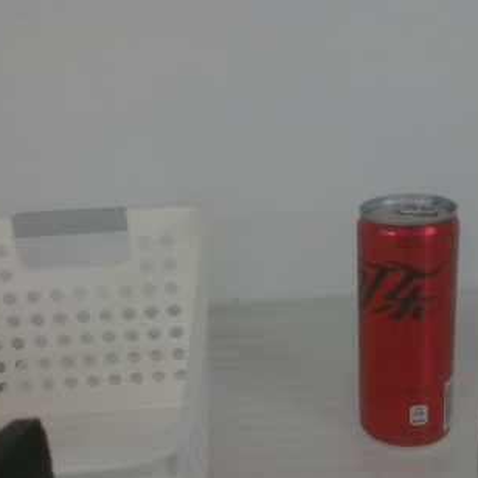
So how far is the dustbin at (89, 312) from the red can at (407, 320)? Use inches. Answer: 8.2
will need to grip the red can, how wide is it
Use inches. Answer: 2.2
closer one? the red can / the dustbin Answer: red can
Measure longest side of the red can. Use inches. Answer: 6.0
